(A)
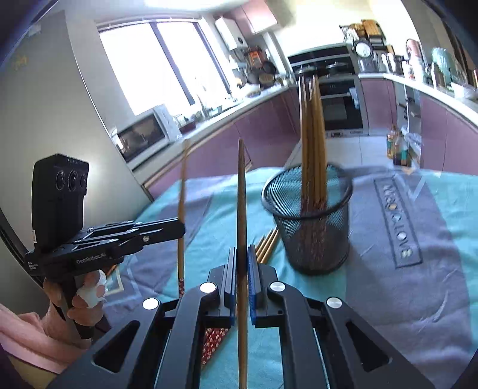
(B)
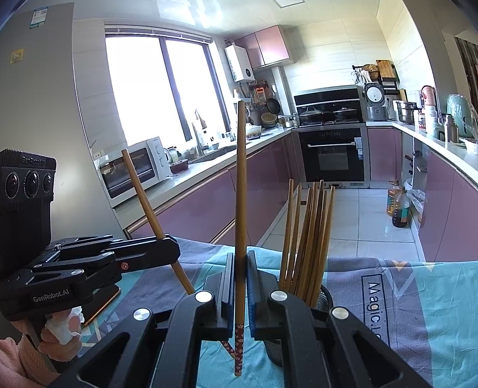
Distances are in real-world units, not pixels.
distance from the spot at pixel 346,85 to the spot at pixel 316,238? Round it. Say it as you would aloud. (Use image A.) eighty-four inches
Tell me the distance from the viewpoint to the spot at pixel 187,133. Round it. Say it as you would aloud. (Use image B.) sixty-eight inches
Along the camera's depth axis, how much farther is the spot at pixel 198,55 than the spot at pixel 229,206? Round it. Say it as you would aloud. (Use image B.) twenty-six inches
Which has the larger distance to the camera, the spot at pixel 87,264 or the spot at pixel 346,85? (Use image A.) the spot at pixel 346,85
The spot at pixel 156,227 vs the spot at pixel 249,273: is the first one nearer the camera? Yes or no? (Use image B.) no
